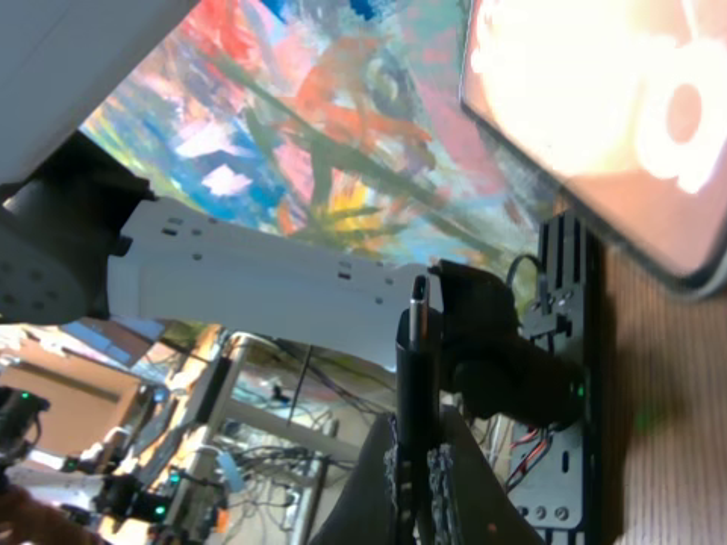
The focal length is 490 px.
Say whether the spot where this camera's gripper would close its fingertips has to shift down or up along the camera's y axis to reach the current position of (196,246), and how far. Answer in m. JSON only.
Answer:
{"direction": "up", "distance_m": 0.049}

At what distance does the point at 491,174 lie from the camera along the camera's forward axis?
0.991m

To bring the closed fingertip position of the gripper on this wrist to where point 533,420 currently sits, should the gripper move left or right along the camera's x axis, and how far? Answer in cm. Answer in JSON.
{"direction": "right", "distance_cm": 12.0}

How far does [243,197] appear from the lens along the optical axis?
130.3cm

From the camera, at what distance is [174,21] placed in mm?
203

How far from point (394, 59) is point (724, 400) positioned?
28.36 inches

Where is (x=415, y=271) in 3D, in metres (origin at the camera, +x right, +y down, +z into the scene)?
(0.035, -0.001, 0.327)

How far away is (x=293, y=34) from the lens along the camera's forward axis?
2.792ft

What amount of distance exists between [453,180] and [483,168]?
7.7 cm

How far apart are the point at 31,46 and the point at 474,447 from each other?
0.717 feet

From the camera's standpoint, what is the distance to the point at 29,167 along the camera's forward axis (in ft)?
0.771

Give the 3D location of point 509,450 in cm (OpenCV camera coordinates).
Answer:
(12.2, 14.9, 40.1)

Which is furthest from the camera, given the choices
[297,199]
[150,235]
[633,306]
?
[297,199]

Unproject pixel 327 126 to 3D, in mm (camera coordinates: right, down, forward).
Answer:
(-71, -299, 1013)

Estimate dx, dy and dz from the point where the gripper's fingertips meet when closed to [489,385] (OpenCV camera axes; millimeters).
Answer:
(78, 41, 230)

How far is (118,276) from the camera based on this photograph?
0.269 meters

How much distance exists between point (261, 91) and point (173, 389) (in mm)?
1262

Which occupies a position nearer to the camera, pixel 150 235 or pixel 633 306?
pixel 150 235

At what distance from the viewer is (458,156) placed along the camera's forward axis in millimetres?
978

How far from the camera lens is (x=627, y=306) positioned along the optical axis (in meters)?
0.399

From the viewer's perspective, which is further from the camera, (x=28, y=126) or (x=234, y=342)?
(x=234, y=342)

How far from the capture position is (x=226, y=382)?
4.643 ft

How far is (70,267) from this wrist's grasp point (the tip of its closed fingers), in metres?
0.225

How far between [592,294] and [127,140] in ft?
3.779

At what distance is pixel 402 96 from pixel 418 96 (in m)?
0.031

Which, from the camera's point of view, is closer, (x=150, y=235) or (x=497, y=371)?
(x=150, y=235)

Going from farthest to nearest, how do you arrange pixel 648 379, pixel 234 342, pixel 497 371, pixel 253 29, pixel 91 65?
pixel 234 342, pixel 253 29, pixel 648 379, pixel 497 371, pixel 91 65
